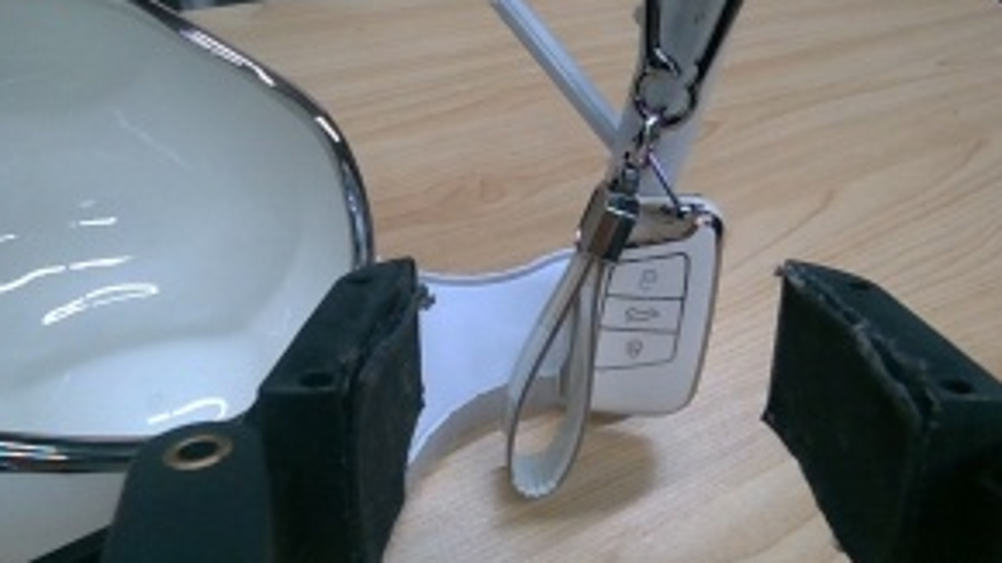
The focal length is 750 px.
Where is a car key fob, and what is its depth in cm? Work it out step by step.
Pixel: (661, 291)
Endpoints: (602, 299), (712, 313)
Size in the image = sqrt((712 - 602)**2 + (313 - 299)**2) = 111 px
Physical size ~ 3.1 cm
Depth = focal length * physical size / size in the image = 750 * 3.1 / 111 = 20.9 cm
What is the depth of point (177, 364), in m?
0.22
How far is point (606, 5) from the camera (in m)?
0.44
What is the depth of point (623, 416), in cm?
24.4
